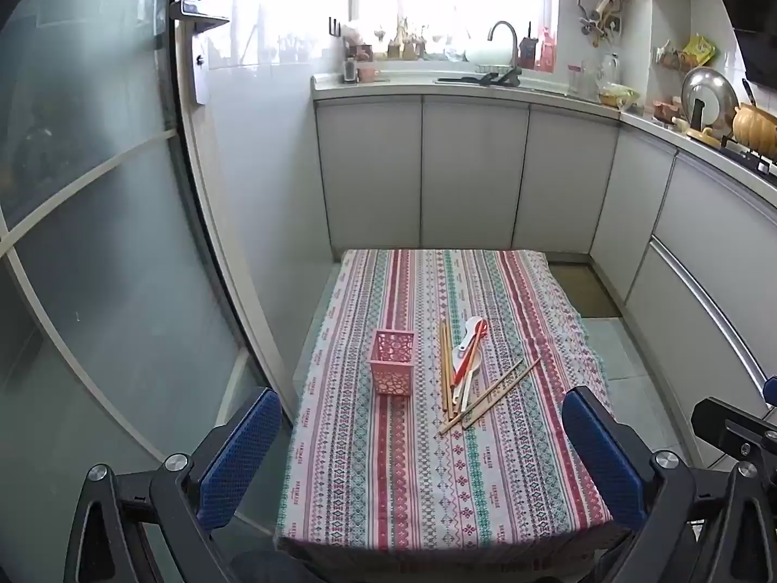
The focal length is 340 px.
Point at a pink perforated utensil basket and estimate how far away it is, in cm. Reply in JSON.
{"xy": [397, 377], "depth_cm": 56.5}
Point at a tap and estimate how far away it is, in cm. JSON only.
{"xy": [499, 20], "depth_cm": 110.1}
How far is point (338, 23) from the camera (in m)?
1.161
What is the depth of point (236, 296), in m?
0.465
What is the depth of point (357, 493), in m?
0.449
